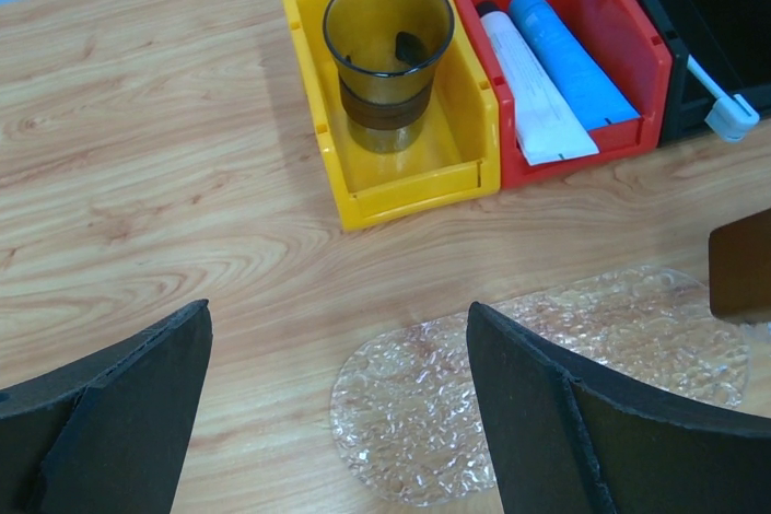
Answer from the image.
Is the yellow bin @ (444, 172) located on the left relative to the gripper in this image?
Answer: No.
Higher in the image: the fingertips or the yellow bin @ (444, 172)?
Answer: The yellow bin @ (444, 172).
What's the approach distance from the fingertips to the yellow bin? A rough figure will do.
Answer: 18 centimetres.
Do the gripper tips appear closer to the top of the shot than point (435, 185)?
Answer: No.
